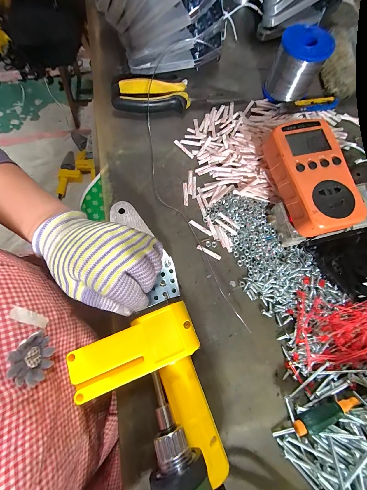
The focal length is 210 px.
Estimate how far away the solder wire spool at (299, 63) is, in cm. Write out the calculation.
Edge pixels: (314, 25), (286, 102)
Actual size ≈ 11.2 cm
Apparent size = √((314 - 286)² + (102 - 25)²) = 82 px
Depth = focal length × actual size / apparent size = 210 × 11.2 / 82 = 28.7 cm
